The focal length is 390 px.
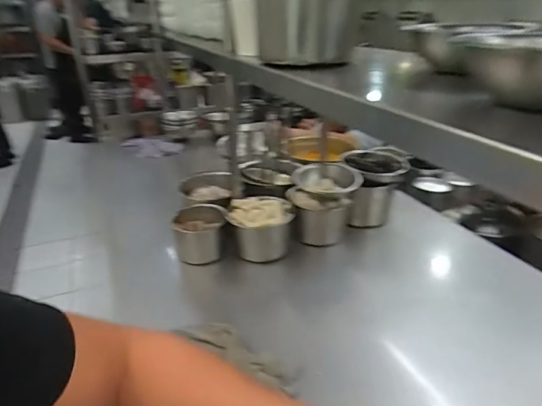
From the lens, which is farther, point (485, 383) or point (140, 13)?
point (140, 13)

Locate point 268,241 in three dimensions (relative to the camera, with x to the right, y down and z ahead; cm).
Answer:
(-0.7, 8.8, 88.8)

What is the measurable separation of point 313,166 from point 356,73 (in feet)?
1.346

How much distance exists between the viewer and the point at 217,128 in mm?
1730

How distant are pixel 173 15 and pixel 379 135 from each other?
41.49 inches

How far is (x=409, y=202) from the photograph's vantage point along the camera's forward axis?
1184 mm

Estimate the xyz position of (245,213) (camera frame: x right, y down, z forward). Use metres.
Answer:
(-0.061, 0.024, 0.913)

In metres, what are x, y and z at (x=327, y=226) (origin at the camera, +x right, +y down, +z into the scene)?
(0.150, 0.063, 1.042)

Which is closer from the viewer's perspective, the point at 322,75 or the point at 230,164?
the point at 322,75

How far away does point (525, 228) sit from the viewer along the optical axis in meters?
1.713

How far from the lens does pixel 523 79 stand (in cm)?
34.3

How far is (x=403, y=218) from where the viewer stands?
3.728ft

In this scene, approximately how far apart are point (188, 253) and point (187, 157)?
28.45 inches

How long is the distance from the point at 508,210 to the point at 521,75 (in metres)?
1.594

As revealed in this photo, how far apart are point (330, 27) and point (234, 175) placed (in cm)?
49.7

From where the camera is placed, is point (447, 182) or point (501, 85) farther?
point (447, 182)

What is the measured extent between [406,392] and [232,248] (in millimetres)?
481

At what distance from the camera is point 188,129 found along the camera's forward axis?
1591 mm

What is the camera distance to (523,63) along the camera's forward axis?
13.13 inches

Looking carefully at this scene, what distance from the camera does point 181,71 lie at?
2.279 m

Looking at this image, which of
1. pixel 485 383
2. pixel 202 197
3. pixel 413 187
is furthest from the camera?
pixel 413 187

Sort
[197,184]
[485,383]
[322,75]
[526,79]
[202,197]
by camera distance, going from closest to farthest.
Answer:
[526,79], [322,75], [485,383], [202,197], [197,184]

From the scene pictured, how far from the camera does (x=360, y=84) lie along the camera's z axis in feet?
2.134
